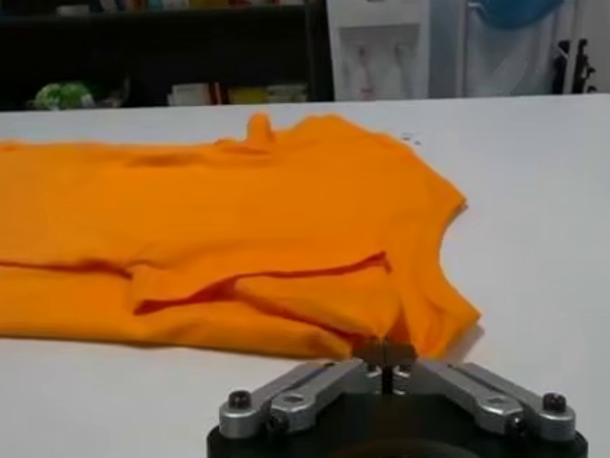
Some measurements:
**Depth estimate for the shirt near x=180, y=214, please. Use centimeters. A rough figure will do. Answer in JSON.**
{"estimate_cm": 41}

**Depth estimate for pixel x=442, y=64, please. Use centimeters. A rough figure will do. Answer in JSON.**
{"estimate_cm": 174}

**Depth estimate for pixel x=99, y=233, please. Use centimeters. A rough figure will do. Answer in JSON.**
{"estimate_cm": 39}

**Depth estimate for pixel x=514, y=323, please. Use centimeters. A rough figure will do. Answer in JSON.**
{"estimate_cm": 25}

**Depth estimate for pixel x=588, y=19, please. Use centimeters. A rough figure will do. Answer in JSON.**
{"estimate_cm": 158}

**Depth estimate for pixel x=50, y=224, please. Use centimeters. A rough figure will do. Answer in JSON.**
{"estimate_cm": 42}

